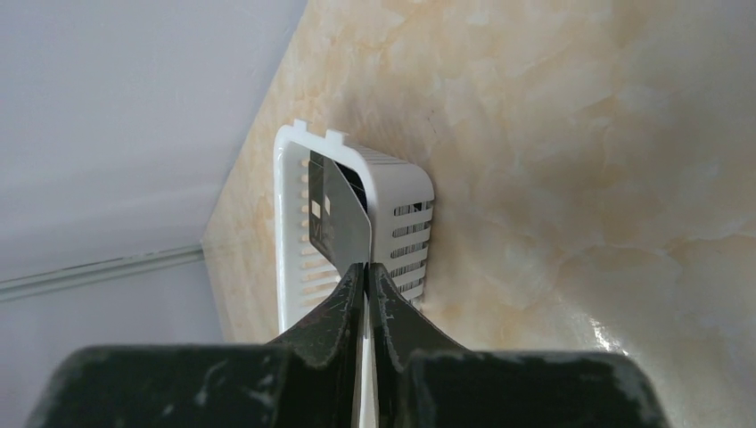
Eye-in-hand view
Prompt: If the hand keeps moving straight where it points, how far until the fingertips are level with the dark grey card at <337, 213>, in centimetres? Reply in plain English.
Response: Roughly 4.8 centimetres ahead of the tips.

